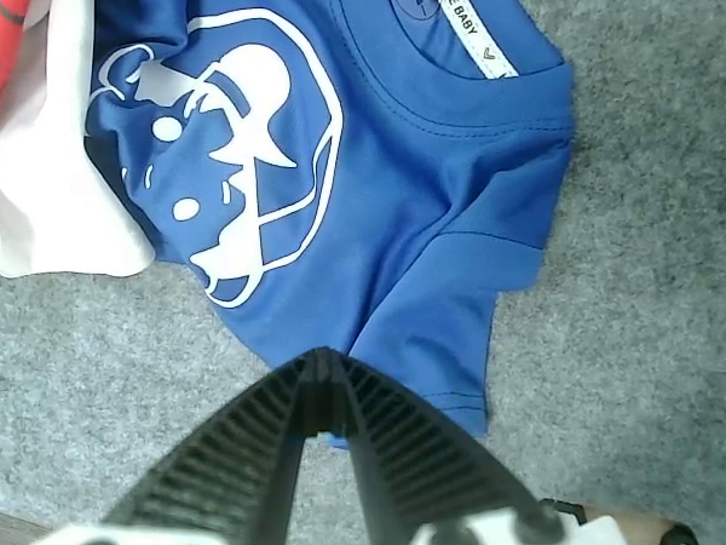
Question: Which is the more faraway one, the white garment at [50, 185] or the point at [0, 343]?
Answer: the point at [0, 343]

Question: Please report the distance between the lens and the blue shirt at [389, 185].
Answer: roughly 216 mm

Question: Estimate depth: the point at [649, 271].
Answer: roughly 229 mm

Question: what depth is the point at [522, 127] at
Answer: roughly 219 mm

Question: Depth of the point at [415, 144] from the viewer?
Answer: roughly 231 mm

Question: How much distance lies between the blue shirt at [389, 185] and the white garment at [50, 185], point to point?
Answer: roughly 139 mm

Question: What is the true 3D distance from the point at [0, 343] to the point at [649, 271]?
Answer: roughly 313 mm

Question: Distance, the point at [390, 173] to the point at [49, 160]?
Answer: roughly 135 mm

